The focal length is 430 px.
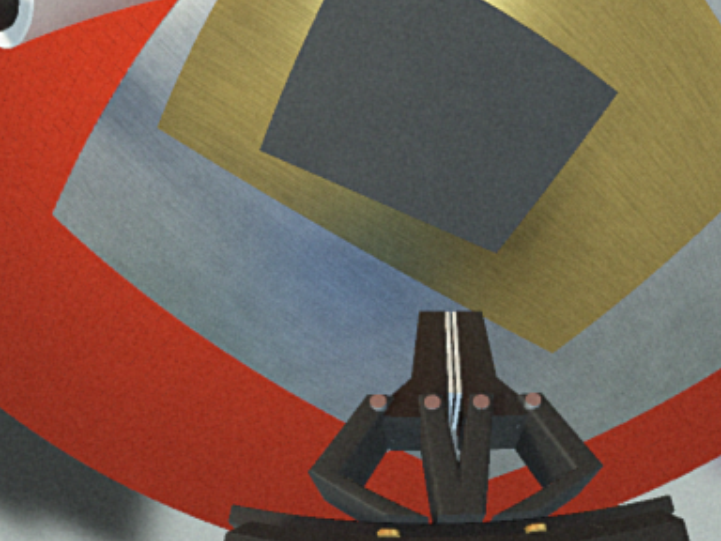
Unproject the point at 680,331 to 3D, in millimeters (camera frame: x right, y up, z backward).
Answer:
(455, -100, -486)

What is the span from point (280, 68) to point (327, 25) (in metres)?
0.07

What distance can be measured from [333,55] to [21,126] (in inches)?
60.70

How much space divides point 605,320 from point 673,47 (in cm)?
34.1

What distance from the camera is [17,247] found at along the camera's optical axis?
152.4 centimetres

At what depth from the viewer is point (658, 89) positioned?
28.3 cm

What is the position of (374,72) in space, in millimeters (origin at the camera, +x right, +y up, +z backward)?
(7, 140, -281)

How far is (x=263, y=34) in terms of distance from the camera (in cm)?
29.5

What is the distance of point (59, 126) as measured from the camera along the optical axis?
114.6 cm

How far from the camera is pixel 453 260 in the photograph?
1.394 ft

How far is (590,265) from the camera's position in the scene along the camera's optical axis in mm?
417

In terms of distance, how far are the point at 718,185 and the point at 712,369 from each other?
1.378ft

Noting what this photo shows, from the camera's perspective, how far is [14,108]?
1101mm

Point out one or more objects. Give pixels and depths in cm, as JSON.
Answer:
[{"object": "box", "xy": [430, 100], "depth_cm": 29.1}]

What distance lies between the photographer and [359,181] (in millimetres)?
340
